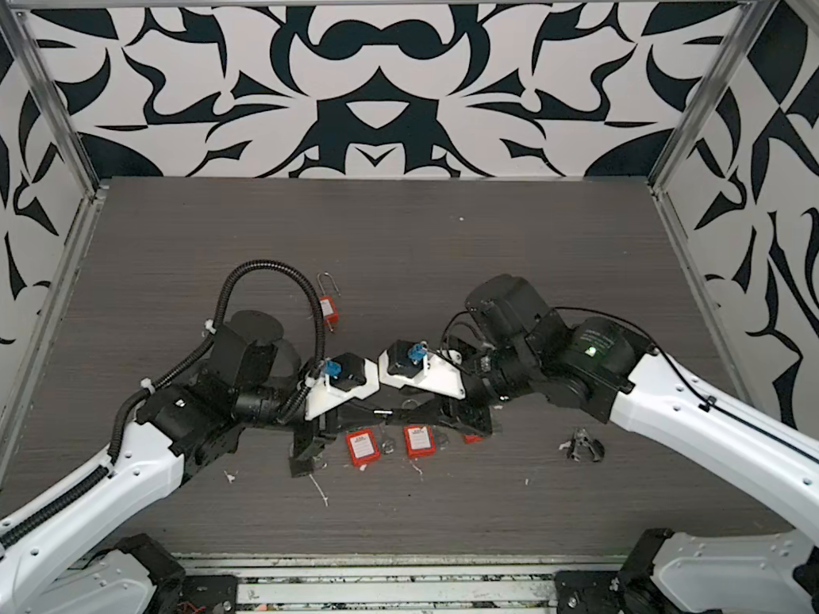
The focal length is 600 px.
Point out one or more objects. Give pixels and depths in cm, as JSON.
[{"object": "bunch of keys", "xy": [580, 441], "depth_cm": 88.5}]
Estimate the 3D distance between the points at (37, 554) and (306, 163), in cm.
91.6
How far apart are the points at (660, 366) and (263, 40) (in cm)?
81.4
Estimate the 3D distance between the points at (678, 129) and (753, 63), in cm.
18.7
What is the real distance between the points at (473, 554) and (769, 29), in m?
0.941
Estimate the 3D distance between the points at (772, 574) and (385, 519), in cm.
45.4
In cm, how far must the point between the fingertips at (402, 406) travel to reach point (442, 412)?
9.1
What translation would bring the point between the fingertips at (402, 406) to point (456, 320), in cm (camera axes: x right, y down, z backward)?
5.0, -11.5, 8.6
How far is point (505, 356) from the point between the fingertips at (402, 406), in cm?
16.5
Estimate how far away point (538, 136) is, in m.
1.225
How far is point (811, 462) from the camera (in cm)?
44.2
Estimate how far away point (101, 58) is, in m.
1.064
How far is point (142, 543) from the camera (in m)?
0.680
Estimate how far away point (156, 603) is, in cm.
65.2
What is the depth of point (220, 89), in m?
1.124
